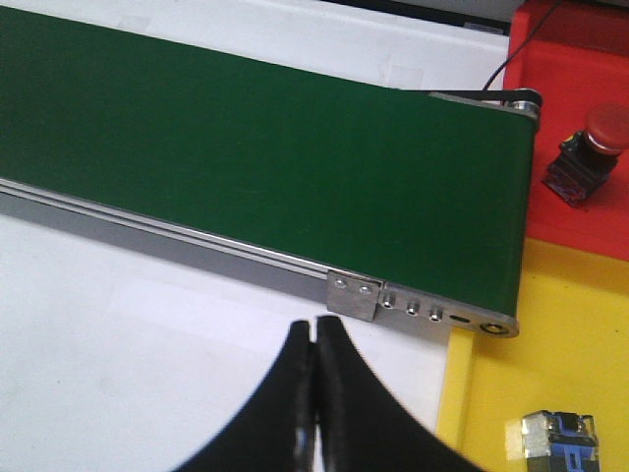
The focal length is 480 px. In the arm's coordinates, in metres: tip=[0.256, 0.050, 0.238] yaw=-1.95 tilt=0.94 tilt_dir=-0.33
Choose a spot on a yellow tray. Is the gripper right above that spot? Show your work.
Yellow tray: at (566, 363)
Spot straight below the gripper: (347, 468)
Error right in the picture ~ 0.152 m
Error up in the picture ~ 0.057 m
Picture right, in the arm's axes = (cos(yaw), sin(yaw)) = (cos(-1.95), sin(-1.95)) = (-0.370, -0.929)
Picture up, in the arm's axes = (-sin(yaw), cos(yaw)) = (0.929, -0.370)
Move = error right * picture right + error up * picture up = 0.152 * (-0.370, -0.929) + 0.057 * (0.929, -0.370) = (-0.003, -0.162) m
New position = tip + move = (0.256, 0.050) + (-0.003, -0.162) = (0.253, -0.112) m
Length of the move = sqrt((-0.003)**2 + (-0.162)**2) = 0.162 m
Lined up (within 0.02 m)? 0.162 >= 0.02, so no
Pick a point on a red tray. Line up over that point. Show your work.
Red tray: at (575, 61)
Spot straight below the gripper: (347, 468)
Error right in the picture ~ 0.233 m
Error up in the picture ~ 0.328 m
Picture right, in the arm's axes = (cos(yaw), sin(yaw)) = (cos(-1.95), sin(-1.95)) = (-0.370, -0.929)
Picture up, in the arm's axes = (-sin(yaw), cos(yaw)) = (0.929, -0.370)
Move = error right * picture right + error up * picture up = 0.233 * (-0.370, -0.929) + 0.328 * (0.929, -0.370) = (0.219, -0.338) m
New position = tip + move = (0.256, 0.050) + (0.219, -0.338) = (0.475, -0.288) m
Length of the move = sqrt(0.219**2 + (-0.338)**2) = 0.403 m
Lined up before the move (within 0.02 m)? 0.403 >= 0.02, so no
